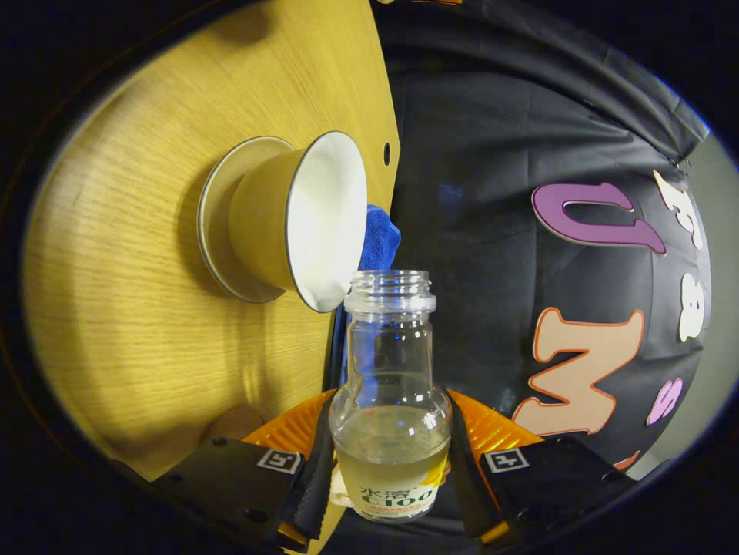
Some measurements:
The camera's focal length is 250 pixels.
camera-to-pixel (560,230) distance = 442 mm
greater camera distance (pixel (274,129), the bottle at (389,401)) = pixel (274,129)
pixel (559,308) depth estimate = 455 mm
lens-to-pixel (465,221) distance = 574 mm
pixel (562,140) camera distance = 486 mm
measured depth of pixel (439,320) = 562 mm
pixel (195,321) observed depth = 136 mm
